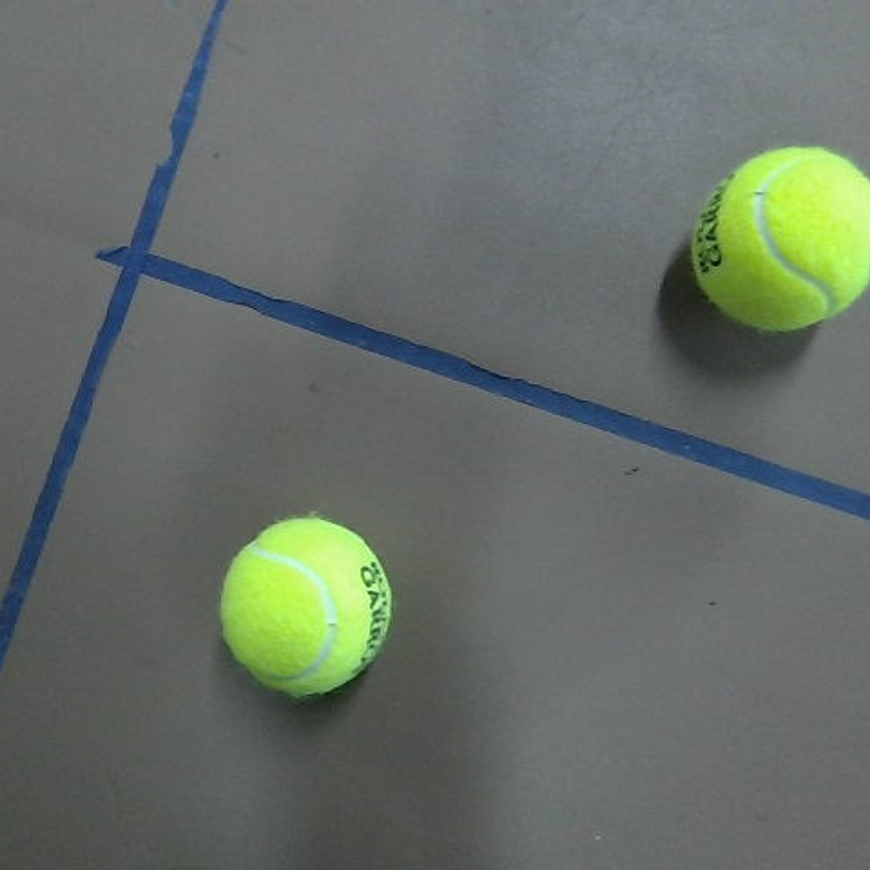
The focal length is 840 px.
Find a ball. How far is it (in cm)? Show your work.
Position in the image: (791, 234)
Edge pixels: (728, 178), (851, 301)
Size in pixels = sqrt((851 - 728)^2 + (301 - 178)^2) = 174 px
Real size ≈ 6.4 cm
Depth = focal length * real size / size in pixels = 840 * 6.4 / 174 = 30.9 cm
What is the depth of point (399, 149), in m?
0.360
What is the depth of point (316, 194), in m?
0.362
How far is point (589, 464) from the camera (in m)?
0.351
